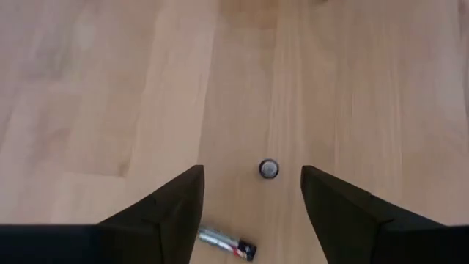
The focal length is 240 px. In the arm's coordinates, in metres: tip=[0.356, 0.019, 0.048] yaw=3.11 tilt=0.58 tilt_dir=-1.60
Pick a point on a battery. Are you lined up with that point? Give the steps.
Battery: at (233, 245)
Where the gripper would land: (251, 180)
Error right in the picture ~ -0.012 m
Error up in the picture ~ -0.041 m
Picture right, in the arm's axes = (cos(yaw), sin(yaw)) = (cos(3.11), sin(3.11)) = (-1.000, 0.032)
Picture up, in the arm's axes = (-sin(yaw), cos(yaw)) = (-0.032, -1.000)
Move = error right * picture right + error up * picture up = -0.012 * (-1.000, 0.032) + (-0.041) * (-0.032, -1.000) = (0.013, 0.041) m
Target = tip + move = (0.356, 0.019) + (0.013, 0.041) = (0.369, 0.060) m
Distance to move = sqrt(0.013**2 + 0.041**2) = 0.043 m
Lined up (within 0.02 m)? 0.043 >= 0.02, so no
